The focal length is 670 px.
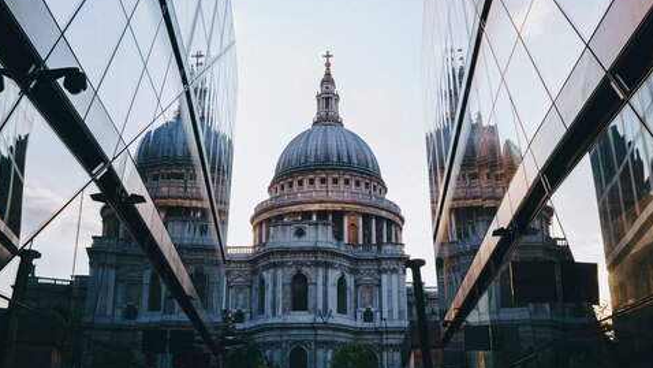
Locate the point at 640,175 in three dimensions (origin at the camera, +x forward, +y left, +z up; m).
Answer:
(6.70, -3.13, 0.08)

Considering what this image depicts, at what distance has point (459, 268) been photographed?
21.6m

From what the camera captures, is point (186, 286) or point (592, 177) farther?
point (186, 286)

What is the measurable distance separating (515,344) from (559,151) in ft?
16.7

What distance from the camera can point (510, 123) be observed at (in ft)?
41.2

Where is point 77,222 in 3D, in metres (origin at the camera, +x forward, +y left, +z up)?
(9.11, 3.40, -0.52)

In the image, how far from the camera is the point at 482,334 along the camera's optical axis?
16.7 meters

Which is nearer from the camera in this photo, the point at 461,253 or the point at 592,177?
the point at 592,177

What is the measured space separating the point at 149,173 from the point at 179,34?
125 inches

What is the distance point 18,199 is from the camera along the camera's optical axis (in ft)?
23.3

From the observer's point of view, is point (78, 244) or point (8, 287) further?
point (78, 244)

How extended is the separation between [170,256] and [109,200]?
20.1ft

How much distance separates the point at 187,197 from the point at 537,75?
36.1 ft

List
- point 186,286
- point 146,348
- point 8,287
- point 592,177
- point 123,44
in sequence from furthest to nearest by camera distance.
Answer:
point 186,286
point 146,348
point 123,44
point 592,177
point 8,287

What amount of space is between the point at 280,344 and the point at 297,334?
2.20 metres

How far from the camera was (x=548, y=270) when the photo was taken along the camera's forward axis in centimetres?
1048

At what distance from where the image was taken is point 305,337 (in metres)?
78.3

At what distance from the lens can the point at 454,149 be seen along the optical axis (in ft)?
67.1

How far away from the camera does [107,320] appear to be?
36.8 feet

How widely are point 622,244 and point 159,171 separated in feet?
34.4

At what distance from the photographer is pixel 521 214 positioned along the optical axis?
488 inches

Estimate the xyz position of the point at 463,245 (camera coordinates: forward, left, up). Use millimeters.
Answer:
(20192, -4145, -1858)

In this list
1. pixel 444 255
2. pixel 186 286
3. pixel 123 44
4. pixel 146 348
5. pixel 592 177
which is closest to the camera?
pixel 592 177
